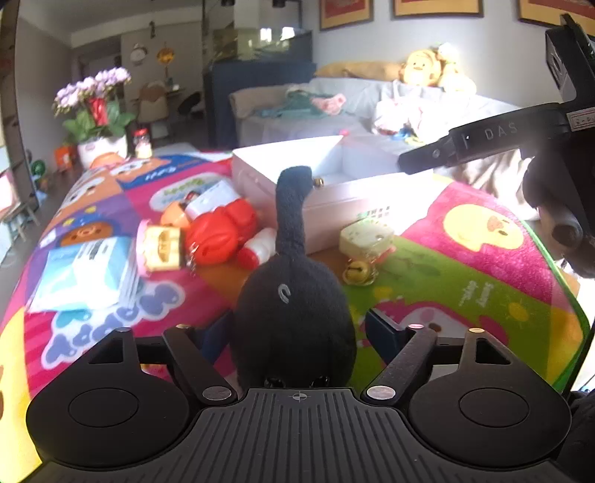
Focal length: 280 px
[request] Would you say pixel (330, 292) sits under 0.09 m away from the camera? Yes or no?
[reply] no
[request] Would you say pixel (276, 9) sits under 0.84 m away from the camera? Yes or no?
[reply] no
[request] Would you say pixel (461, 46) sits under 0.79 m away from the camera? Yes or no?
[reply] no
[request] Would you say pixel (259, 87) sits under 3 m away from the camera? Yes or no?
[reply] yes
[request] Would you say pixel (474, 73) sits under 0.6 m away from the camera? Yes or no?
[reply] no
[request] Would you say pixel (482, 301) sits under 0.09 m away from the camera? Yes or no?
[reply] no
